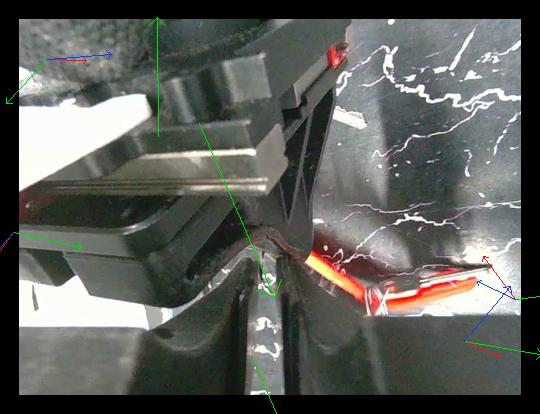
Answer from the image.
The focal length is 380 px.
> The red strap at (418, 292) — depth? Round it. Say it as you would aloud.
Twenty centimetres
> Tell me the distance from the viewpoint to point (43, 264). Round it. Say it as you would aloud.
Seven centimetres
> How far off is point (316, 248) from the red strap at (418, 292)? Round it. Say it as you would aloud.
Seven centimetres
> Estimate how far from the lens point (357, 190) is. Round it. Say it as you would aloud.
Twenty-two centimetres
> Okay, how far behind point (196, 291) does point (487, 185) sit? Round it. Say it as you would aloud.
Eleven centimetres
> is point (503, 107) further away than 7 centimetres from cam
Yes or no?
Yes
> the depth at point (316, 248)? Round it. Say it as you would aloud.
Twenty-five centimetres
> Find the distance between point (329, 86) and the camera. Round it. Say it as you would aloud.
Ten centimetres
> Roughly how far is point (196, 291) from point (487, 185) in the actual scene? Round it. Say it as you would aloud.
Sixteen centimetres
